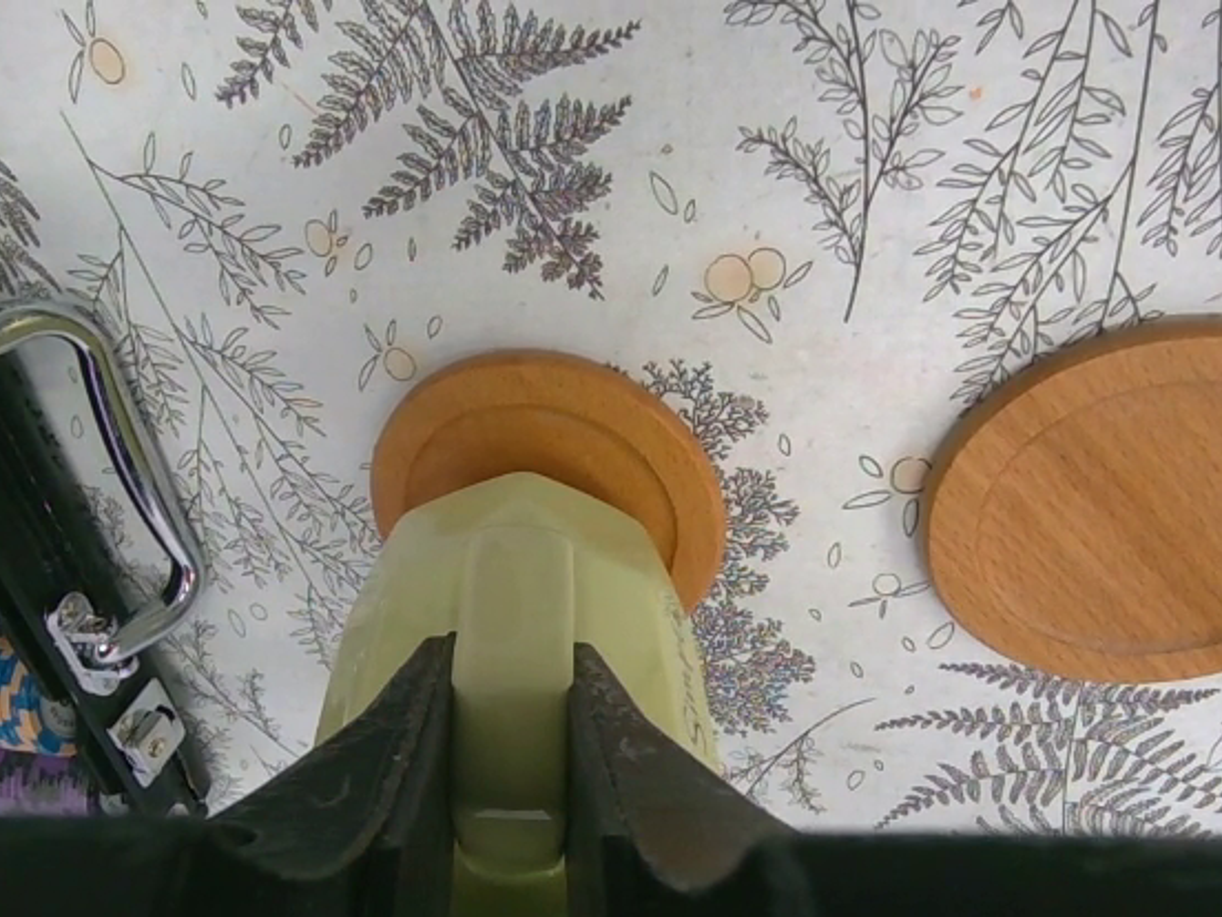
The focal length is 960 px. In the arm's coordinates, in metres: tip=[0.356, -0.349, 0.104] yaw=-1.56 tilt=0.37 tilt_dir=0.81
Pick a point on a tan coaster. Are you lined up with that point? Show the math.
Tan coaster: pixel (1181, 488)
Where the gripper would land: (613, 419)
Gap right in the image ≈ 0.116 m
Gap up in the image ≈ 0.000 m
Image right, in the arm's axes = (cos(yaw), sin(yaw)) = (cos(-1.56), sin(-1.56)) = (0.011, -1.000)
Image up, in the arm's axes = (-sin(yaw), cos(yaw)) = (1.000, 0.011)
Move = gap right * image right + gap up * image up = 0.116 * (0.011, -1.000) + 0.000 * (1.000, 0.011) = (0.001, -0.116) m
New position = tip + move = (0.356, -0.349) + (0.001, -0.116) = (0.357, -0.465) m
Length of the move = sqrt(0.001^2 + (-0.116)^2) = 0.116 m
Lined up (within 0.02 m)? 0.116 >= 0.02, so no
